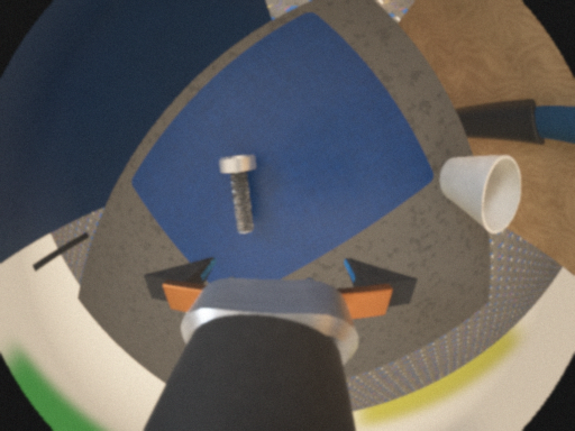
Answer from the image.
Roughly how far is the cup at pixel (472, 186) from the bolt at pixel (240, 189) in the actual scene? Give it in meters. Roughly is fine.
0.23 meters.
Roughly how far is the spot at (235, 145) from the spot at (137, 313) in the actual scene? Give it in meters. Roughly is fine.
0.49 meters.
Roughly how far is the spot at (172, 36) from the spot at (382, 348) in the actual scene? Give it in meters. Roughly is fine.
0.92 meters.
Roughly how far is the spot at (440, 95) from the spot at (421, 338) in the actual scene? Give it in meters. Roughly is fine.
0.43 meters.
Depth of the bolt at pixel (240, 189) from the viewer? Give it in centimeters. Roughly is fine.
20 centimeters.
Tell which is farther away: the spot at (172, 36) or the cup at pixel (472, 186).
The spot at (172, 36).
